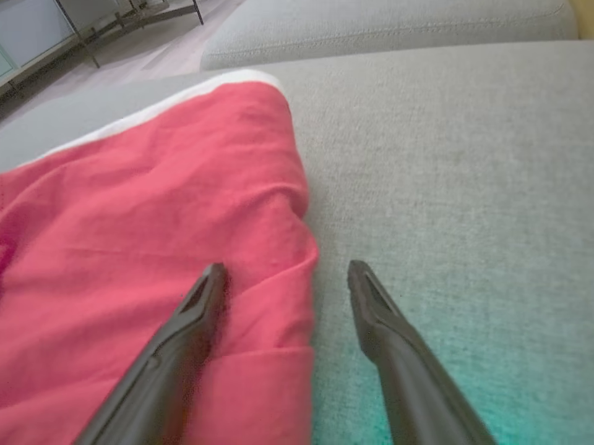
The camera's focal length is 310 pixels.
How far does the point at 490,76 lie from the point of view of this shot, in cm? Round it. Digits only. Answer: 20
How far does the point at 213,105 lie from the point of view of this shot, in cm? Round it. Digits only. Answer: 12
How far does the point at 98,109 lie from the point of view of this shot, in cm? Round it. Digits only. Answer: 32
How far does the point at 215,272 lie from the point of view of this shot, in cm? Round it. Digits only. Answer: 10
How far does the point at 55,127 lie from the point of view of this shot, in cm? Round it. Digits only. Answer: 32
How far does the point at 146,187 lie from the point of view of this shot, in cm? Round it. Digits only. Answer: 11
